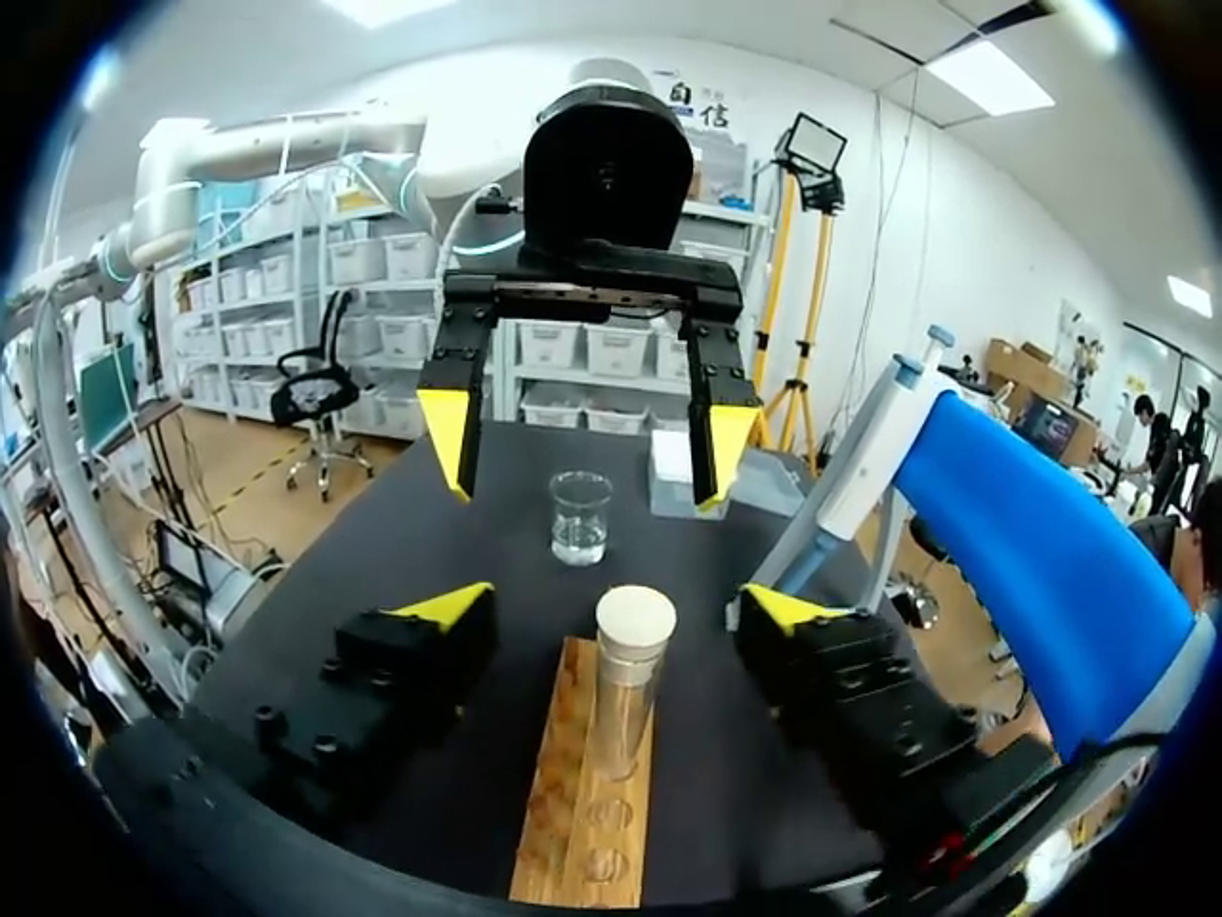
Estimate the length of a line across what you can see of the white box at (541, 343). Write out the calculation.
True size ≈ 25.3 cm
Edge pixels: (522, 342), (576, 346)
Size in pixels = √((576 - 522)² + (346 - 342)²) = 54 px
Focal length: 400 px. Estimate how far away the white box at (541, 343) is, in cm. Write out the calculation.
Distance = focal length × true size / size in pixels = 400 × 25.3 / 54 = 187.4 cm
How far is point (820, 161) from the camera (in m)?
1.218
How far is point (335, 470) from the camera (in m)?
1.807
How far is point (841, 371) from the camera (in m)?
2.238
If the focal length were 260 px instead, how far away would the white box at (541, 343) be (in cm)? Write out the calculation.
Distance = focal length × true size / size in pixels = 260 × 25.3 / 54 = 121.8 cm
